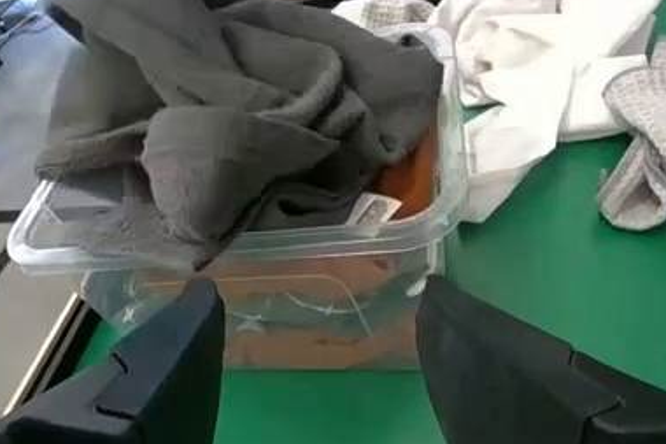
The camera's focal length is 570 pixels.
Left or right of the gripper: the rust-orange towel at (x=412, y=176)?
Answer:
Right.
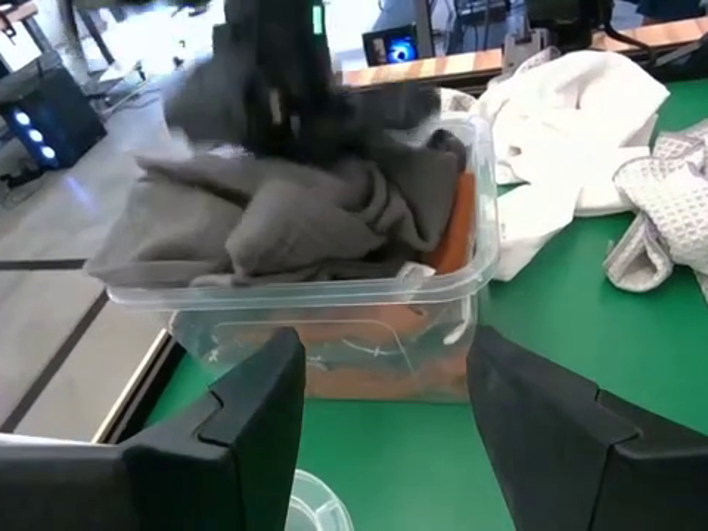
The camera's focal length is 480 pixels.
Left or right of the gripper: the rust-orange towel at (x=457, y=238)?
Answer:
Right.
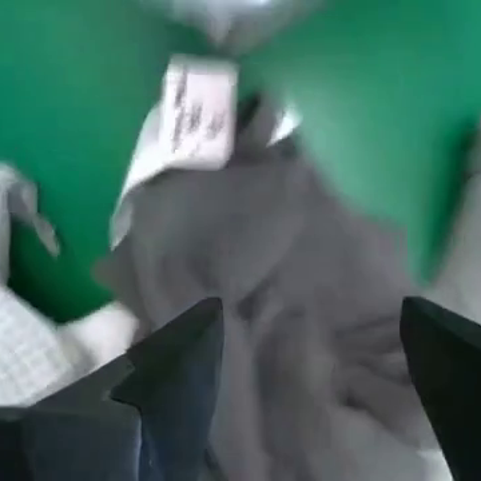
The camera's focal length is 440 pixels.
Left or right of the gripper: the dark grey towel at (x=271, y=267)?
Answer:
Left.
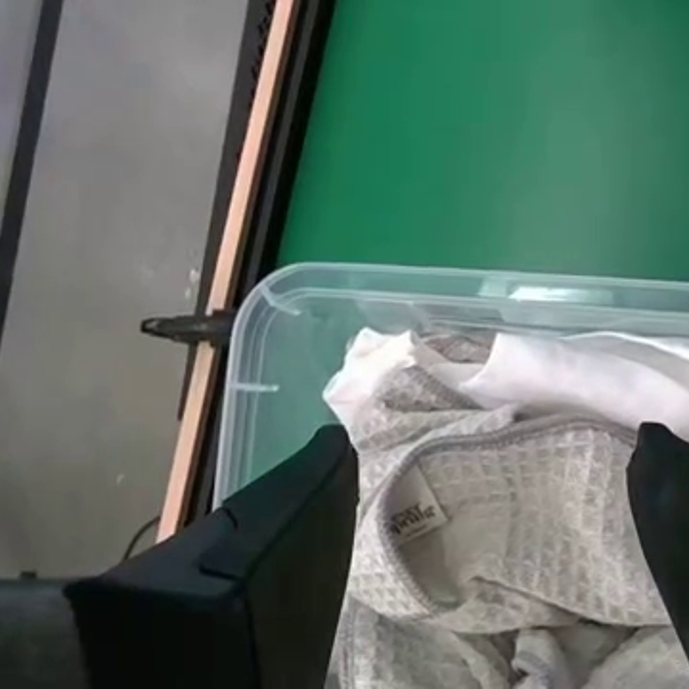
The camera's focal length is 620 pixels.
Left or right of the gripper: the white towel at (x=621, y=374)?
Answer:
Right.
